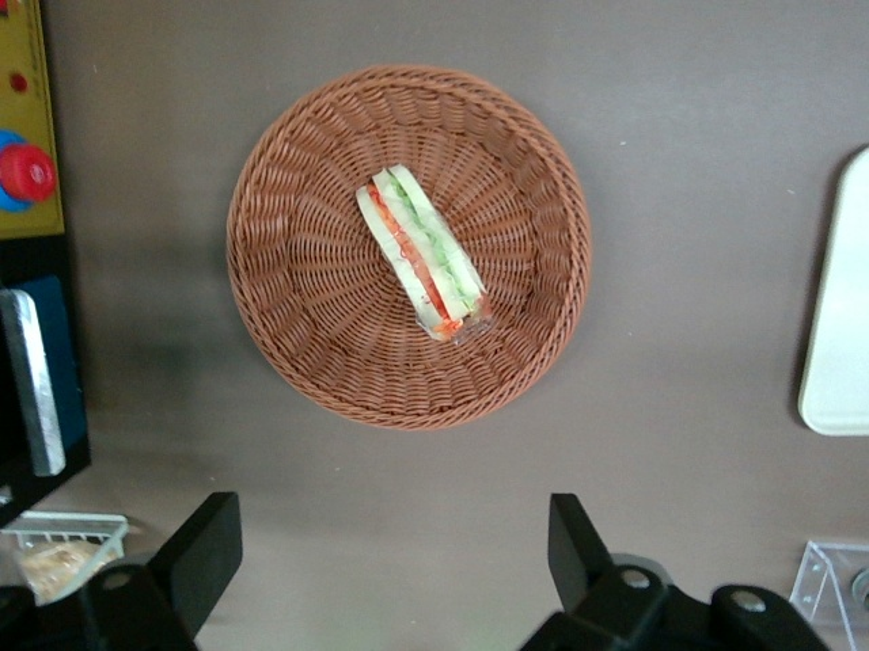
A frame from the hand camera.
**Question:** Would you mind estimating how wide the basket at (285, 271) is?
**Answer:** 0.292 m wide.

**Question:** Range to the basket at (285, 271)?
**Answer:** Around 0.471 m.

